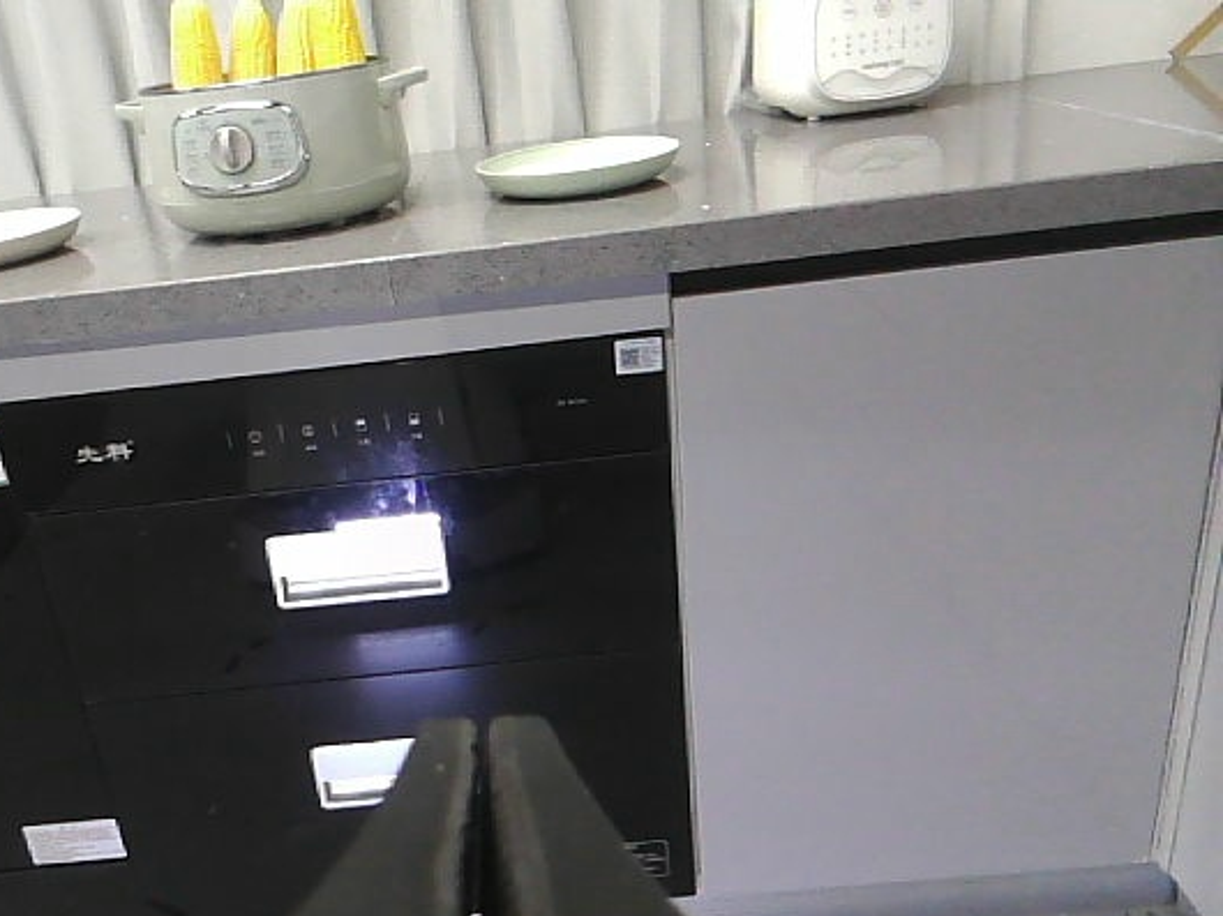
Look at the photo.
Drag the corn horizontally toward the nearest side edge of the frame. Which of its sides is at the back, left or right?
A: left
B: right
B
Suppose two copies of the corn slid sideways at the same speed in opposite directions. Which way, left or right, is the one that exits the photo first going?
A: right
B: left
B
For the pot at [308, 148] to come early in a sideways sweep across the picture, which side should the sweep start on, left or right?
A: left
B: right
A
